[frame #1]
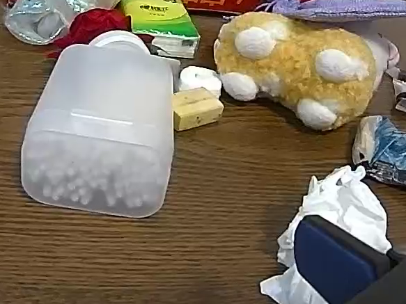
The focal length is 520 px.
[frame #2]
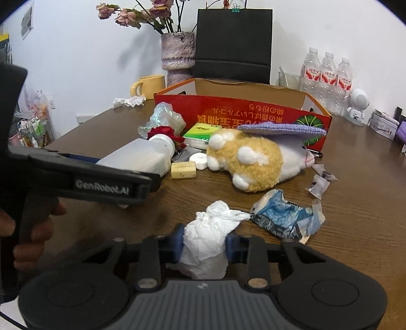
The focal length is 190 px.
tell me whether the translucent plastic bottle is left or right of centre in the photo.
Right.

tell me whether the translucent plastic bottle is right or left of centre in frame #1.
Left.

